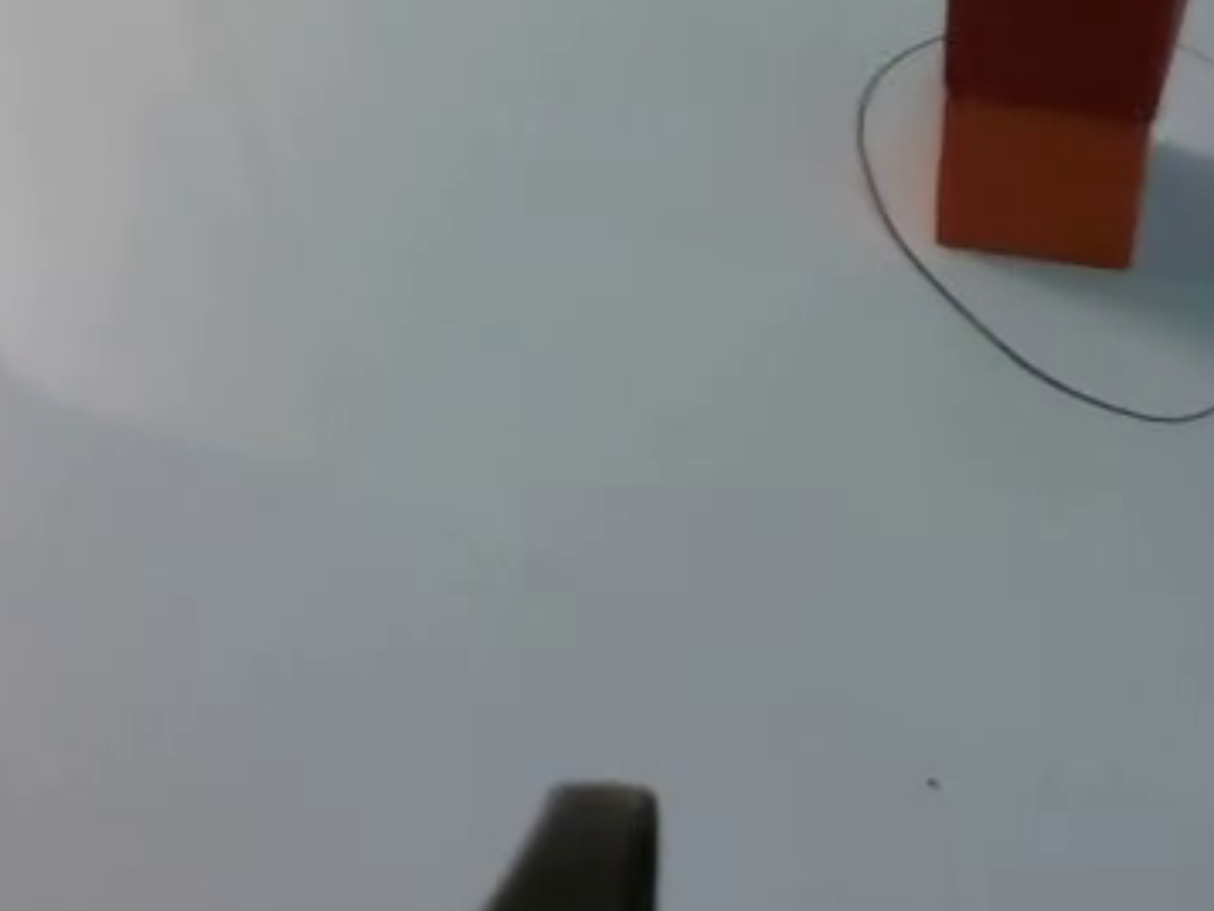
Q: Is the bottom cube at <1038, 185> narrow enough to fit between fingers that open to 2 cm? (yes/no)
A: No
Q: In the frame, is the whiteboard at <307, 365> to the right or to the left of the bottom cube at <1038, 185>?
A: left
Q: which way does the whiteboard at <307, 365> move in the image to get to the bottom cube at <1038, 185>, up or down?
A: up
